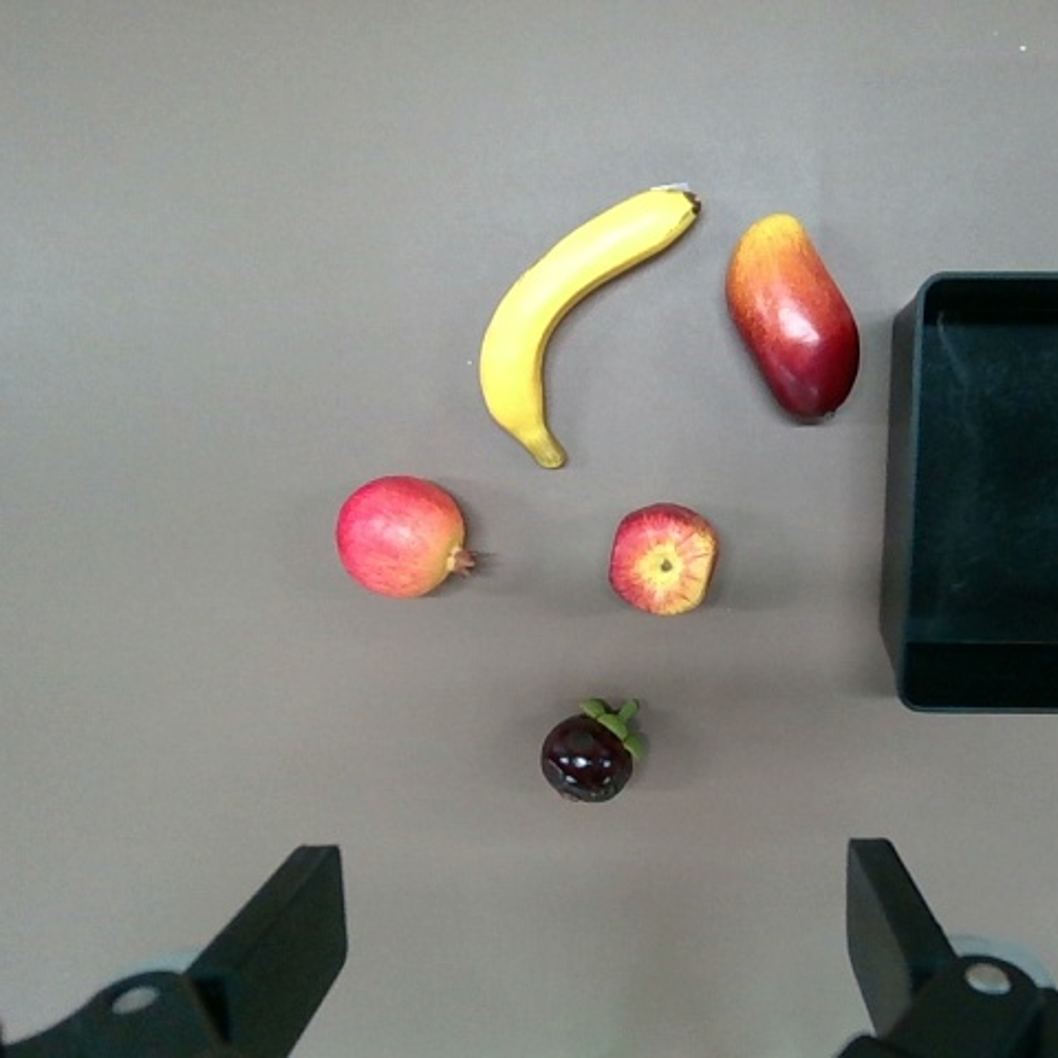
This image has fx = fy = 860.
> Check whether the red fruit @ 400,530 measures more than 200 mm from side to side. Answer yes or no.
No.
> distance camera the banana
507 mm.
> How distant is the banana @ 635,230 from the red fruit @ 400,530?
227 mm.
